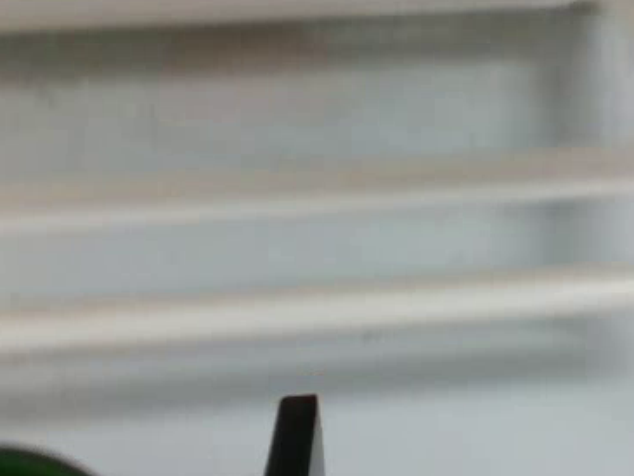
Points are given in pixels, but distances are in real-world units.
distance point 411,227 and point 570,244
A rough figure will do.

About 3 inches.

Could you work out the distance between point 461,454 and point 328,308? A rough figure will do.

About 5 inches.

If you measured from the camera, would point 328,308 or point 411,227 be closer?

Point 328,308.

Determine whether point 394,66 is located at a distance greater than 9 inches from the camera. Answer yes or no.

Yes.

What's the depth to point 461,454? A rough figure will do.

About 19 inches.

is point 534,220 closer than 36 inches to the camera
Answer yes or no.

Yes.

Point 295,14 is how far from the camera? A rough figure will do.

About 23 inches.

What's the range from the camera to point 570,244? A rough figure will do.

About 21 inches.

